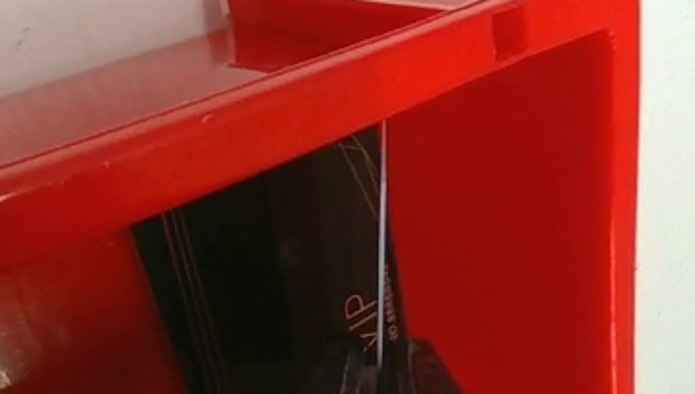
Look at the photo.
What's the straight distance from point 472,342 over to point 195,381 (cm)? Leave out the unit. 6.5
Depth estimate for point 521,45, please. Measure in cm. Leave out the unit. 12.7
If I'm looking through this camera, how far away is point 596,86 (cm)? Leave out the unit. 14.4
